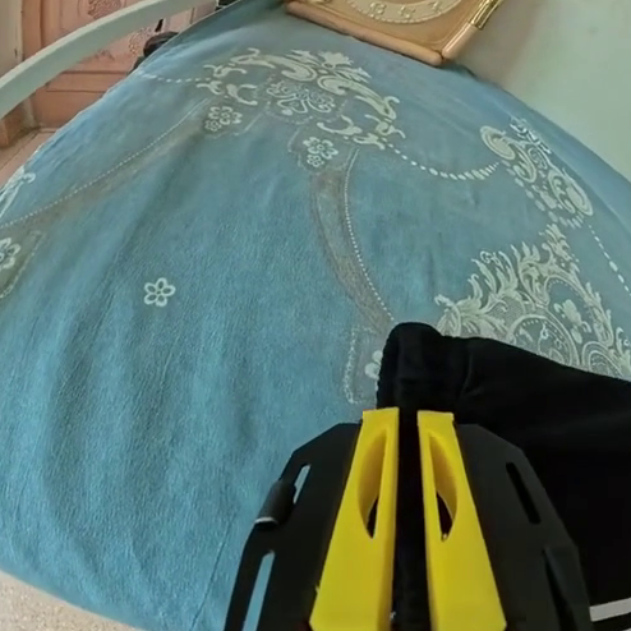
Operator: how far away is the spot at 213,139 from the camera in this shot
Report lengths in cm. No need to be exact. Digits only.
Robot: 32
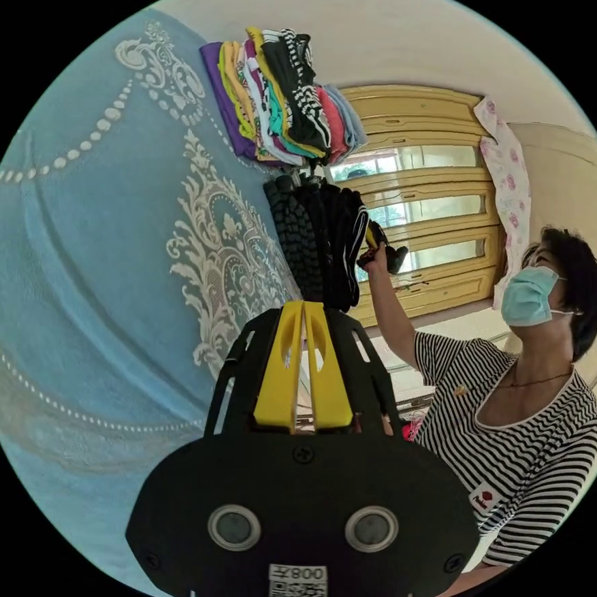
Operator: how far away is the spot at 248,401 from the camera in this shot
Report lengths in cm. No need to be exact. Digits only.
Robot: 6
